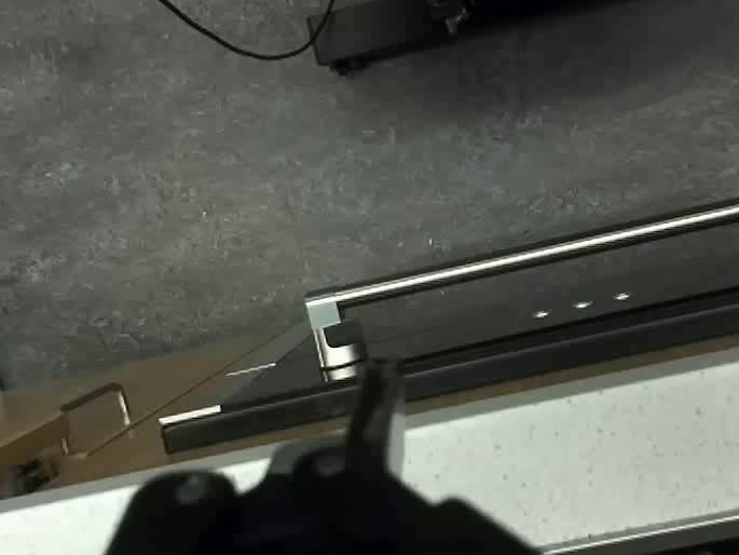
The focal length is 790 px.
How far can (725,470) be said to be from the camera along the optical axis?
343 millimetres

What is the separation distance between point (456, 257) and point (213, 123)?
17.63 inches

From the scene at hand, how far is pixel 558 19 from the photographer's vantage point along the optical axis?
1185 mm

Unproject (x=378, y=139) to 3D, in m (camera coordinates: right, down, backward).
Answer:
(0.015, -0.218, -1.260)

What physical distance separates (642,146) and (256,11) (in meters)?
0.640

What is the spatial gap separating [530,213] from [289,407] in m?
0.798

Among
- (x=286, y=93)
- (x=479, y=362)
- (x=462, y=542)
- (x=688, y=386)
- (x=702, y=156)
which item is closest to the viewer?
(x=462, y=542)

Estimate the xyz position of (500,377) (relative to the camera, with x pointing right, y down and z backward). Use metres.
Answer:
(0.079, 0.061, -0.473)

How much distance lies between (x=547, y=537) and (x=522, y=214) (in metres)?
0.907

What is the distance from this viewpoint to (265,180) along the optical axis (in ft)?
4.279

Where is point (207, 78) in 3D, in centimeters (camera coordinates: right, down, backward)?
(-25.5, -31.8, -130.5)

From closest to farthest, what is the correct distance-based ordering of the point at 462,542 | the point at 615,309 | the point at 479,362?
the point at 462,542 < the point at 479,362 < the point at 615,309

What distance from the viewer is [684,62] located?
3.795 ft

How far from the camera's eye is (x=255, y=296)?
52.41 inches

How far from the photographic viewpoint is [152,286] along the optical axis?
137.0cm

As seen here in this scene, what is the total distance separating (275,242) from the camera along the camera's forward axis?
131.3cm

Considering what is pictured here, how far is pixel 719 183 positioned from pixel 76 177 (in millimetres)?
1036

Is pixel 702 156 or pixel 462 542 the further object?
pixel 702 156

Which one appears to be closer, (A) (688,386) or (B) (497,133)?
(A) (688,386)

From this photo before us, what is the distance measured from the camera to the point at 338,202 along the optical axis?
128.3 cm

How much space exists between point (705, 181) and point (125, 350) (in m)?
0.990

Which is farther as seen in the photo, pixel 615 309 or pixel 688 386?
pixel 615 309

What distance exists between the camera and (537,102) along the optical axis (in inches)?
47.42
